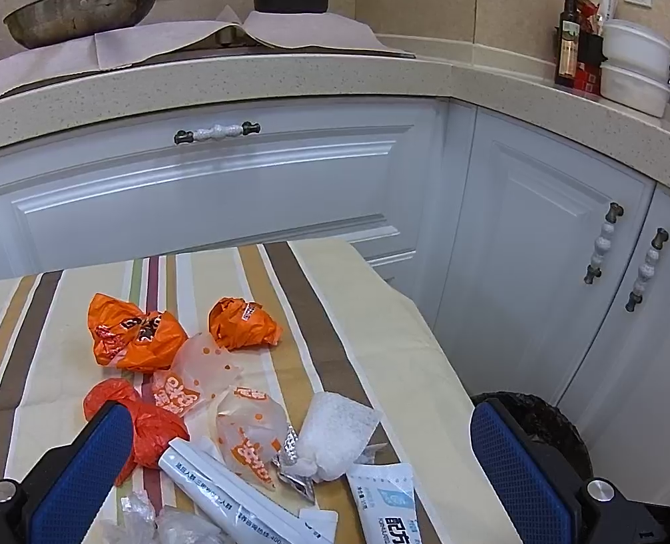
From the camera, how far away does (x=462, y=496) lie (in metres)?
0.23

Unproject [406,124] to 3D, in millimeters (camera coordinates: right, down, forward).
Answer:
(126, -255, 672)

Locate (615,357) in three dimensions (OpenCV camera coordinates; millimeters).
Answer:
(410, 117, 485)

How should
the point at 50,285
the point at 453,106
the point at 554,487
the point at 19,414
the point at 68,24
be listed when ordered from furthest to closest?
the point at 453,106 > the point at 68,24 > the point at 50,285 > the point at 19,414 > the point at 554,487

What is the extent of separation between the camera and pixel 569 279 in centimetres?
54.7

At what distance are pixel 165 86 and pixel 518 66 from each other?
29.19 inches

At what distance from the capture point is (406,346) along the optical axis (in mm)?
354

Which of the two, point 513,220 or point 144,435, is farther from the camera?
point 513,220

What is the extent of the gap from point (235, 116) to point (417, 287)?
0.55 m

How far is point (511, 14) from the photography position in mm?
715

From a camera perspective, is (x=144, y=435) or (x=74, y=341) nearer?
(x=144, y=435)

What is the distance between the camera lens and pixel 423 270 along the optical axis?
87.6 cm

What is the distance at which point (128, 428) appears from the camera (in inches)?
3.92

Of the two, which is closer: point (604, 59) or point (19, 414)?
point (19, 414)

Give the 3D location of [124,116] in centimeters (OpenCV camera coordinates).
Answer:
(-27.0, -20.7, 45.8)

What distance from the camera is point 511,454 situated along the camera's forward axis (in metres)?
0.08

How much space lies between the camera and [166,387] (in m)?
0.28

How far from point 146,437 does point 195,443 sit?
0.163 ft

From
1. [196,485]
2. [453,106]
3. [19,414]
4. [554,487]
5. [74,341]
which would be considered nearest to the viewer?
[554,487]

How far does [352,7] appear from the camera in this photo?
104.8cm

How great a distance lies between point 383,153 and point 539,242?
0.30 meters

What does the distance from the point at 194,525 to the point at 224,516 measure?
1.8 centimetres

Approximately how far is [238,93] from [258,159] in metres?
0.11
